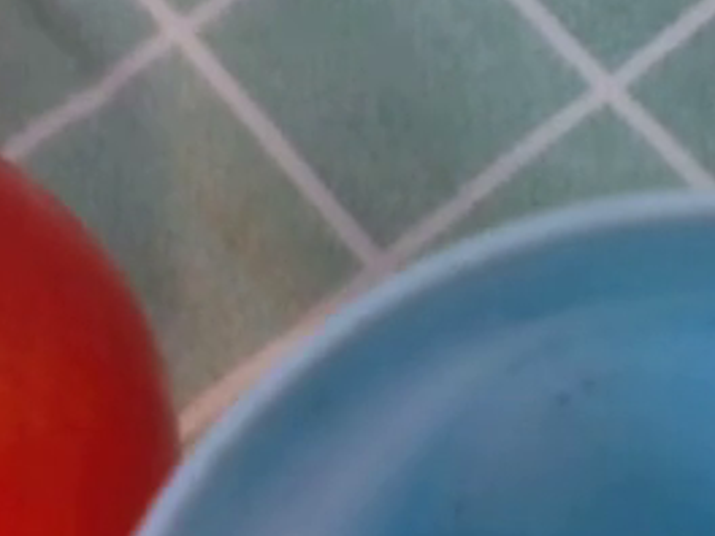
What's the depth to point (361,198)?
23.4 centimeters
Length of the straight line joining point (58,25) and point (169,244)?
4.2 centimeters
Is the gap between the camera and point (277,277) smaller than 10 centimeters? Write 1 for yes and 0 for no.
0
